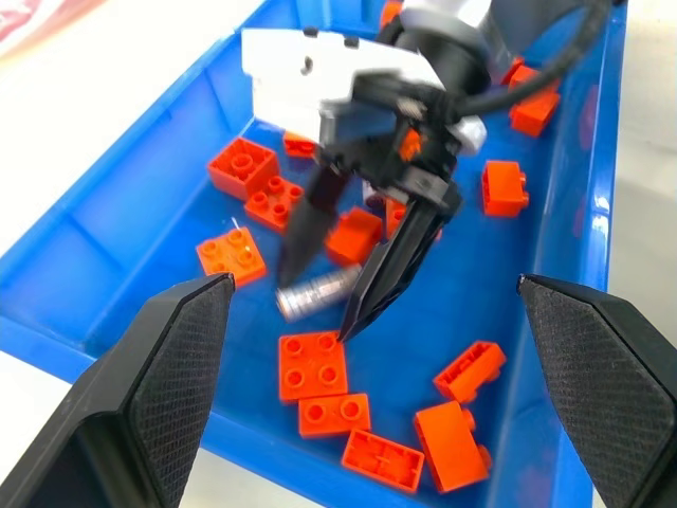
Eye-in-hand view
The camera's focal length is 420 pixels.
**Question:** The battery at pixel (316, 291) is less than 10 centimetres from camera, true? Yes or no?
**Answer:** No

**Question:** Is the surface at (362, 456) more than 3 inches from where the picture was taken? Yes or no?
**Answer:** Yes

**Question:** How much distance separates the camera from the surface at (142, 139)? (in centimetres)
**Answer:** 22.0 centimetres

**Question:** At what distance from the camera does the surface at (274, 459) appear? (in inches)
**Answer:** 5.2 inches

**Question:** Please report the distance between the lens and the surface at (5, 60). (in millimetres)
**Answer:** 379 millimetres

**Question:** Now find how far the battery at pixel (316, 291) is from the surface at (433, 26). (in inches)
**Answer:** 5.3 inches

